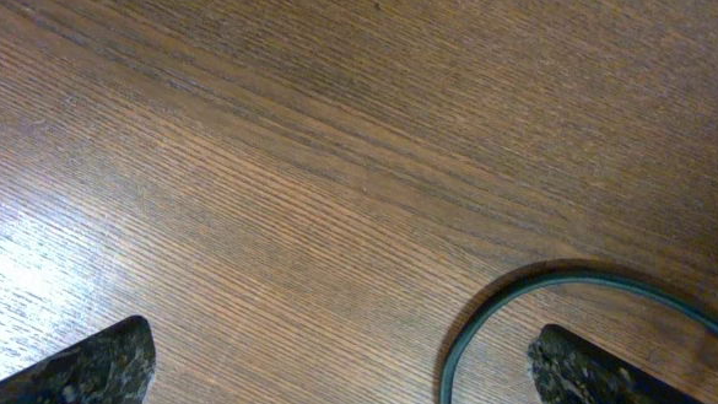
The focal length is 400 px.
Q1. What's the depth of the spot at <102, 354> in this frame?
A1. Somewhere near 7.4cm.

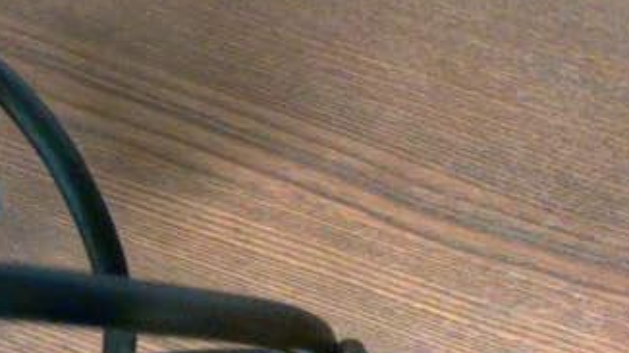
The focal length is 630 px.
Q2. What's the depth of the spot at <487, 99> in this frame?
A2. Somewhere near 27.4cm.

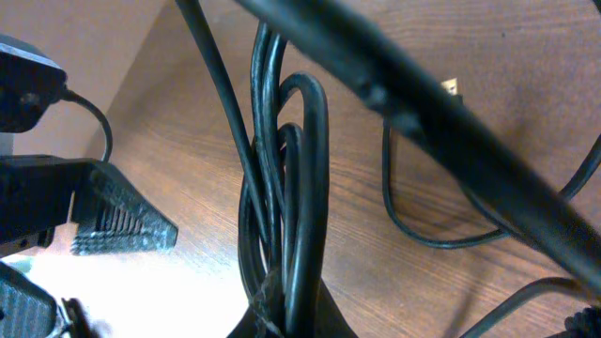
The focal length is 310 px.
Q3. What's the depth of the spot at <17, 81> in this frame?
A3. Somewhere near 15.0cm.

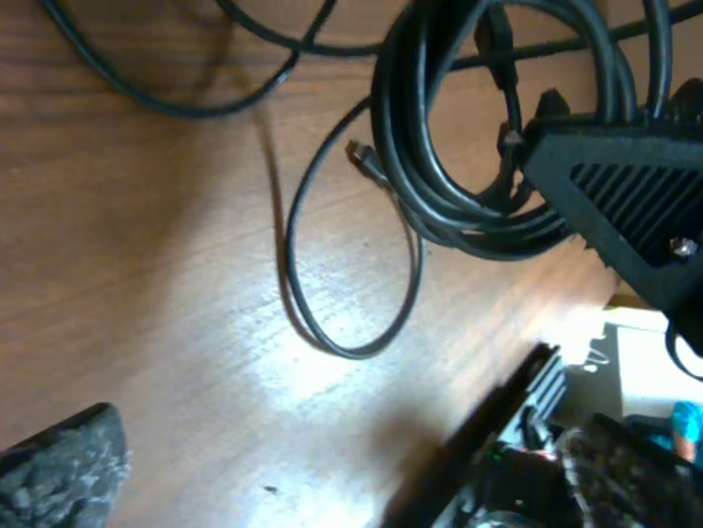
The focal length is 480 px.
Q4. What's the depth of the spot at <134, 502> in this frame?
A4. Somewhere near 22.1cm.

